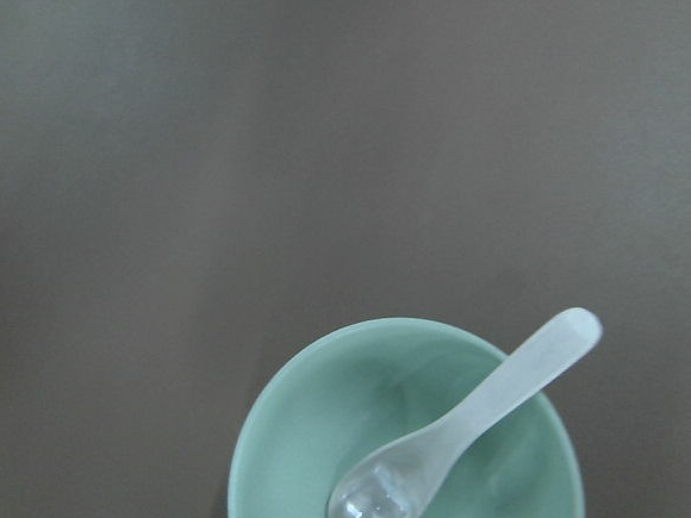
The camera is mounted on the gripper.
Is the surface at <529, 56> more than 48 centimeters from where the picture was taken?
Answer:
no
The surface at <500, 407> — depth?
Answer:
around 22.5 centimeters
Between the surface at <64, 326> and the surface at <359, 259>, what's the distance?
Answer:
around 17.6 centimeters
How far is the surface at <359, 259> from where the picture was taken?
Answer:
around 30.0 centimeters
